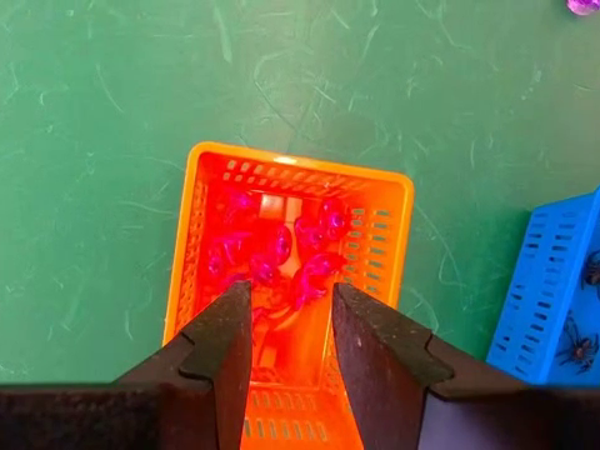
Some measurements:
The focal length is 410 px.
The gripper should point straight at the orange perforated plastic tray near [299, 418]. How far must it move in each in-plane direction? Answer in cm. Answer: right: 1.4 / down: 12.6
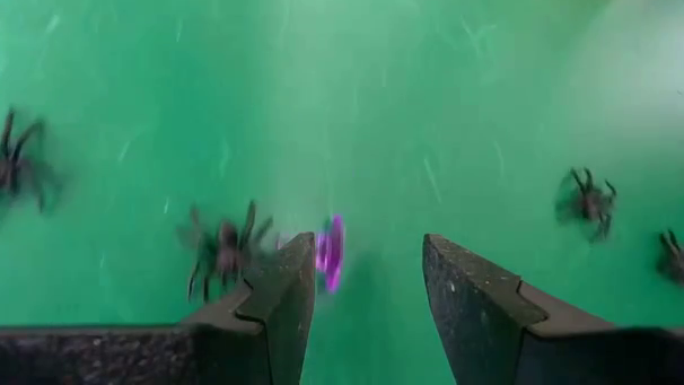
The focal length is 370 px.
The gripper should point straight at the black spider near [227, 250]. How far must it move in each in-plane direction? Answer in cm. Answer: left: 4.5 / down: 0.3
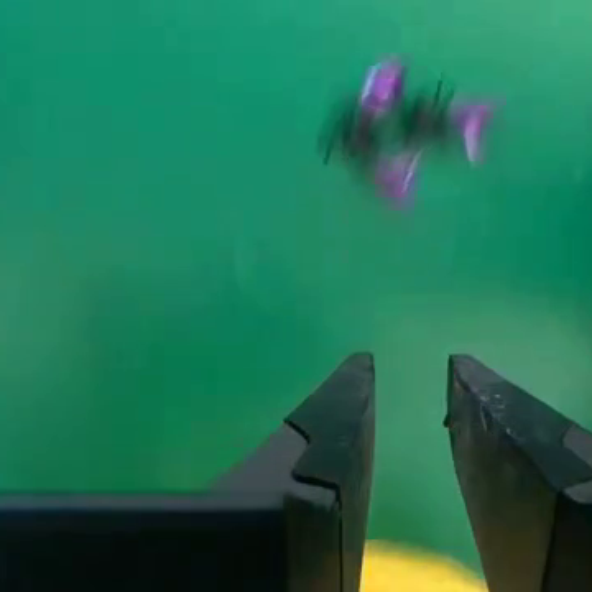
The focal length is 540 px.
The gripper should point straight at the small purple trinket near [383, 83]. How far must it move in each in-plane direction? Answer in cm. Answer: left: 0.6 / up: 5.9
